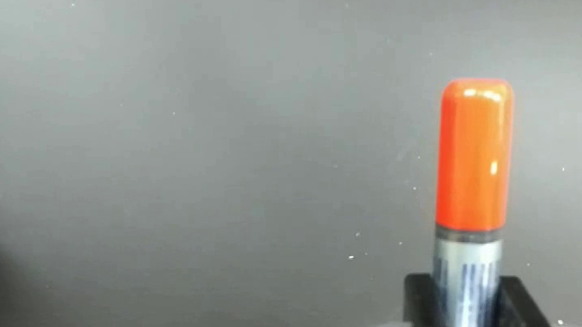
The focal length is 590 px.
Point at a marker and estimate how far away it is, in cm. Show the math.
Pixel: (477, 97)
Edges: (436, 231), (500, 235)
Apparent size = √((500 - 436)² + (235 - 231)²) = 64 px
Real size ≈ 1.7 cm
Distance from the camera = focal length × real size / apparent size = 590 × 1.7 / 64 = 15.7 cm
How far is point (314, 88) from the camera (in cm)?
33.2
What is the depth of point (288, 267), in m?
0.321
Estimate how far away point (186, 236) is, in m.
0.319
